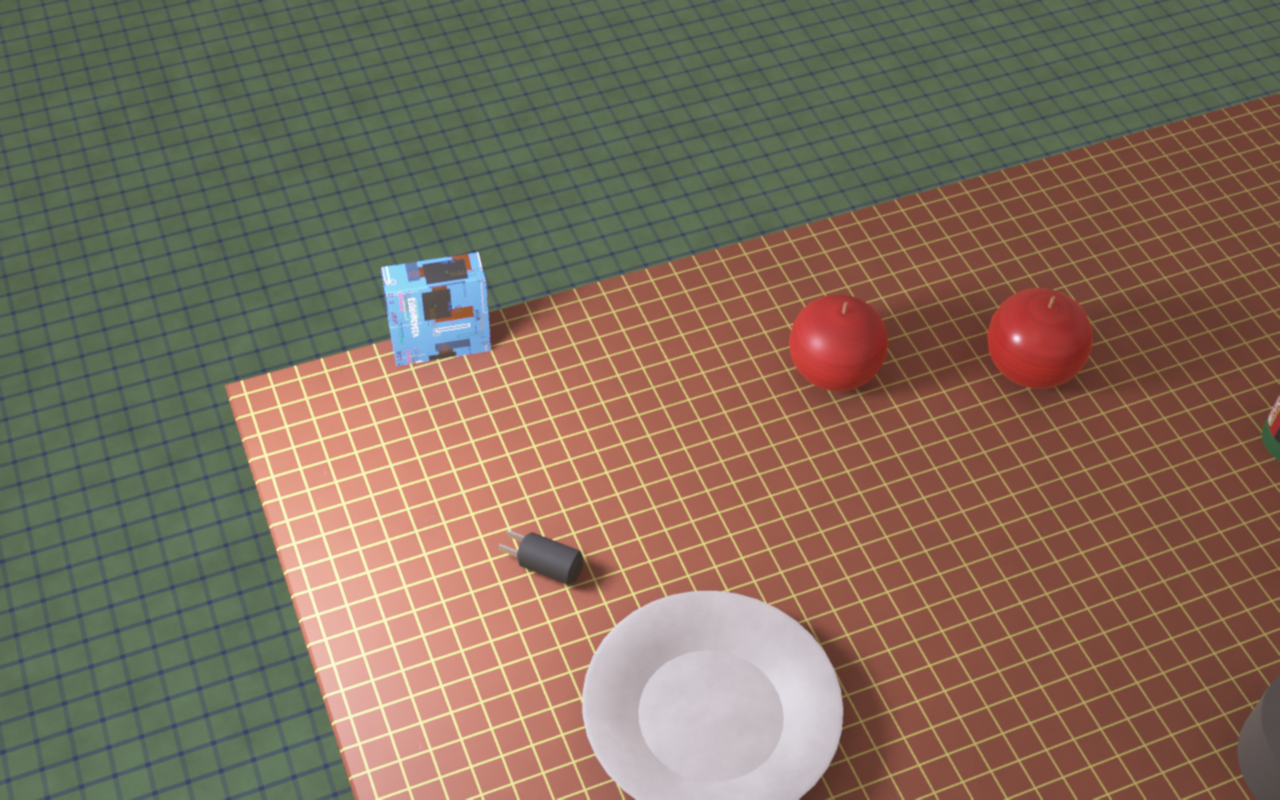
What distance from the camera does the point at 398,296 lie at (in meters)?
1.187

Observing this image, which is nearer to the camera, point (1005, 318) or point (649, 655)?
point (649, 655)

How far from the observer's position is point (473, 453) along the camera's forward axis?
1.197 metres

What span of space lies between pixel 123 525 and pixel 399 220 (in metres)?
0.664

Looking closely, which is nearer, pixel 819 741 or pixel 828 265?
pixel 819 741

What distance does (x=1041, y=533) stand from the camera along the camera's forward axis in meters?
1.165

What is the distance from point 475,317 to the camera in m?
1.225

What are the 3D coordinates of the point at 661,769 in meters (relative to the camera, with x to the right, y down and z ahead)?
(0.014, 0.235, 1.036)

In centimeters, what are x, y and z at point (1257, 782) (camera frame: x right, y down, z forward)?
(39.2, 24.3, 103.4)

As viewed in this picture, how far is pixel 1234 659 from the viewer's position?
3.624ft

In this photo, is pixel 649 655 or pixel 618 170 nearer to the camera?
pixel 649 655

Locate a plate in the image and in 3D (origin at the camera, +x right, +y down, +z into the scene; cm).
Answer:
(712,701), at (4.8, 19.8, 107.0)

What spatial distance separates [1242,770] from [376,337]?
5.238ft

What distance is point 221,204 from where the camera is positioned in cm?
256.9

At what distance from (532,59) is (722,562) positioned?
5.985 ft

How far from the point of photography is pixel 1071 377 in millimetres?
1221

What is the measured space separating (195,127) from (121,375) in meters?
0.530

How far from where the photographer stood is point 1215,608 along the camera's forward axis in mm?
1130
